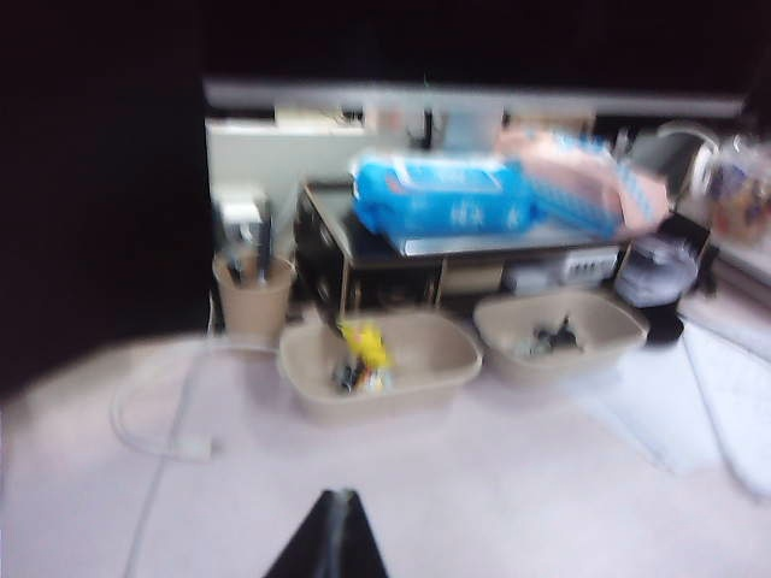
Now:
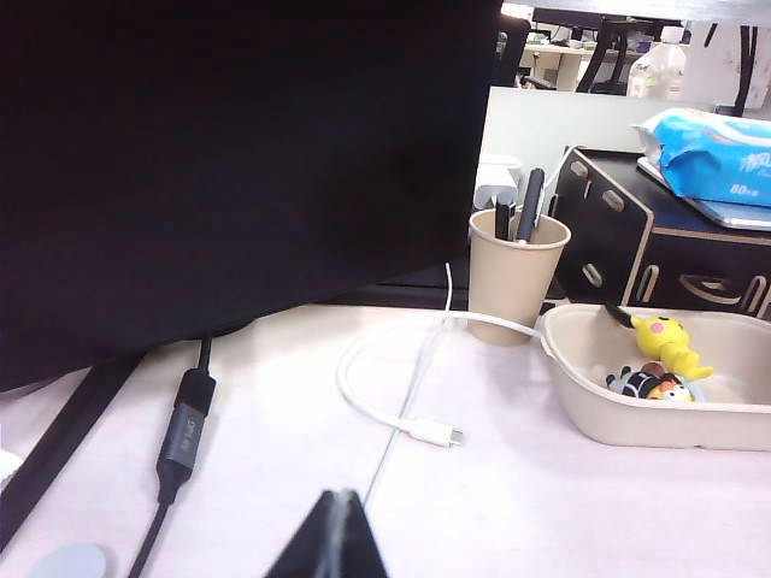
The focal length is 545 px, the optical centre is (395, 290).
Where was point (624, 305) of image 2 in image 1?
[341, 319]
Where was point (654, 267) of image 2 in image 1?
[356, 291]
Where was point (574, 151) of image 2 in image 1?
[303, 186]
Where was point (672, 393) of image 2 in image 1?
[370, 384]
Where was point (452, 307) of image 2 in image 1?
[213, 335]
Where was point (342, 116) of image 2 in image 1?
[76, 217]
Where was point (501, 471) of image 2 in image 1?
[251, 468]
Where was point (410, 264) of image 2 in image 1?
[167, 309]
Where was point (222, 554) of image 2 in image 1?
out of view
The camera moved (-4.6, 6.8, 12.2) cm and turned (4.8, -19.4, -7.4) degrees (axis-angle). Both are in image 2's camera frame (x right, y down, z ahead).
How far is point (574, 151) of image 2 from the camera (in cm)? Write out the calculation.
In image 1: (303, 186)
Lens distortion: small
Without the rotation = (303, 186) rotated by (-4.8, 19.4, 7.4) degrees = (500, 234)
Disparity in y = 234 - 151 = 83 px
Pixels from centre = 234 - 290 = -56 px
Depth = (focal length × move down - pixels from centre × move ahead) / disparity = (545 × 6.8 - (-56) × 12.2) / 83 = (3706 - (-683.2)) / 83 = 4389.2 / 83 = 52.9 cm
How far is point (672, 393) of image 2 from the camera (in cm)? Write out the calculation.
In image 1: (370, 384)
Lens distortion: small
Without the rotation = (370, 384) rotated by (-4.8, 19.4, 7.4) degrees = (544, 445)
Disparity in x = 544 - 672 = -128 px
Pixels from centre = 544 - 395 = 149 px
Depth = (focal length × move right - pixels from centre × move ahead) / disparity = (545 × (-4.6) - 149 × 12.2) / (-128) = (-2507 - 1817.8) / (-128) = -4324.8 / (-128) = 33.8 cm
